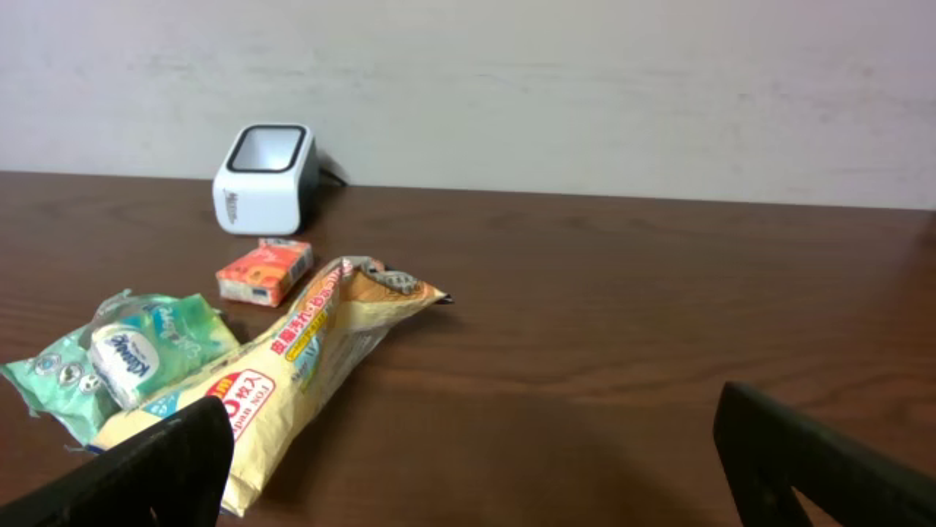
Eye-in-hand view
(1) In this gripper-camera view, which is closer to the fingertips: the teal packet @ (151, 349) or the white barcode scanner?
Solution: The teal packet.
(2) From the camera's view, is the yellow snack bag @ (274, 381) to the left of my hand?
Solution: Yep.
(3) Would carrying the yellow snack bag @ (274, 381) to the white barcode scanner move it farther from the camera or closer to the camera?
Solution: Farther.
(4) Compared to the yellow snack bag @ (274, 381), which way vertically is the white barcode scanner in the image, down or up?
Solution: Up.
